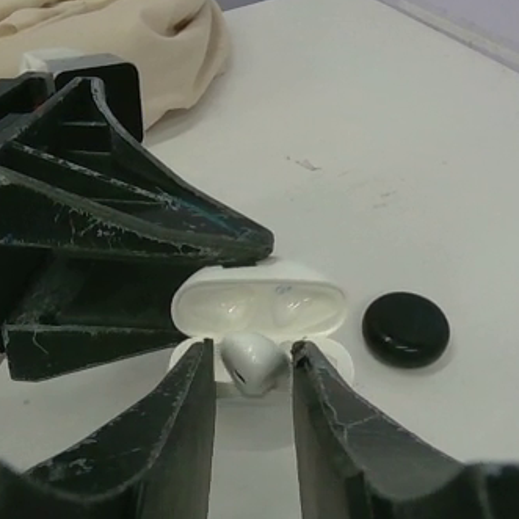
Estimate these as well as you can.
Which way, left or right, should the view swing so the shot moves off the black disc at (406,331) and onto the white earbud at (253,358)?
Left
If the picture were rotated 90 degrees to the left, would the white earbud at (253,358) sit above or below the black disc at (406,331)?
Below
